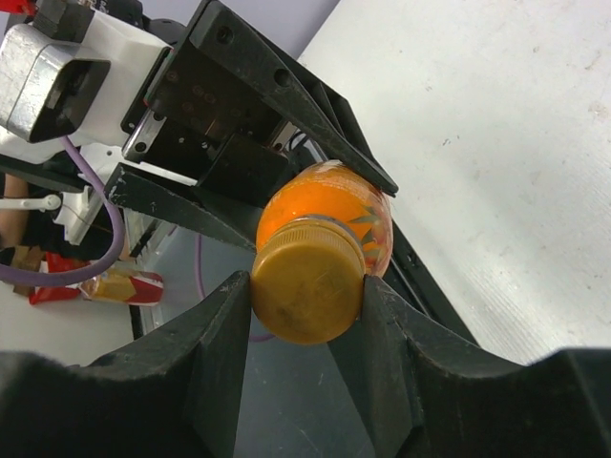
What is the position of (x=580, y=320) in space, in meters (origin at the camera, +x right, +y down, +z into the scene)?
(0.238, 0.079, 0.349)

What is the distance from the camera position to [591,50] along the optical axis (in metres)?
0.391

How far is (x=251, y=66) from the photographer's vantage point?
19.6 cm

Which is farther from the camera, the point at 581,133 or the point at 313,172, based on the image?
the point at 581,133

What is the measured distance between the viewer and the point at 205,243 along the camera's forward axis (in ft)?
2.731

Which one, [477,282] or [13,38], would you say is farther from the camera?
[477,282]

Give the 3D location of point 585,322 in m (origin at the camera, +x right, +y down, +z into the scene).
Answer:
(0.240, 0.080, 0.346)

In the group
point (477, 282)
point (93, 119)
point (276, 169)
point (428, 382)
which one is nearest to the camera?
point (428, 382)

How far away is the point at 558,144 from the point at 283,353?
17.08 inches

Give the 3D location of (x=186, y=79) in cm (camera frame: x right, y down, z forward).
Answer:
(-5.8, -7.3, 20.3)

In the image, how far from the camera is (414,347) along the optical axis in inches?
3.16

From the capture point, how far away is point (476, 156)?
0.454 meters

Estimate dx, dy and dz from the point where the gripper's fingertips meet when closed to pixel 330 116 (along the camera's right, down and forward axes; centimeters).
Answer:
(1.4, -8.0, 8.0)

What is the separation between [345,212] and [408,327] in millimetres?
92

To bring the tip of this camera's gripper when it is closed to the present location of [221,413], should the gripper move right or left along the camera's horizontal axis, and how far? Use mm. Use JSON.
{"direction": "left", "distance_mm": 20}

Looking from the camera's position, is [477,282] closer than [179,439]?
No

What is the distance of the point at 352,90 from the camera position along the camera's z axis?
622 mm

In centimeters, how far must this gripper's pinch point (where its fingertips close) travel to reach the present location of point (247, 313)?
2.4

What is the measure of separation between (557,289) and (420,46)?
356 millimetres

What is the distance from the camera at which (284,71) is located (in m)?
0.201

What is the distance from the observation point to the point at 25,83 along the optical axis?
0.532ft

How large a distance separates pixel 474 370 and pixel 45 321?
2.410 meters

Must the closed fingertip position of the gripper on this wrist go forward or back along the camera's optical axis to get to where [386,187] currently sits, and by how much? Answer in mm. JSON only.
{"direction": "forward", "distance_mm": 63}

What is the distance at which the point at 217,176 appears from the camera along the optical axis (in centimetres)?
25.0

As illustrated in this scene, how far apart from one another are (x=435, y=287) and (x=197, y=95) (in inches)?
13.51

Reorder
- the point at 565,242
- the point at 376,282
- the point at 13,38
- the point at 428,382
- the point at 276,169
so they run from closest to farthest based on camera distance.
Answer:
the point at 428,382 < the point at 376,282 < the point at 13,38 < the point at 276,169 < the point at 565,242

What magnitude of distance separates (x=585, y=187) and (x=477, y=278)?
0.130 metres
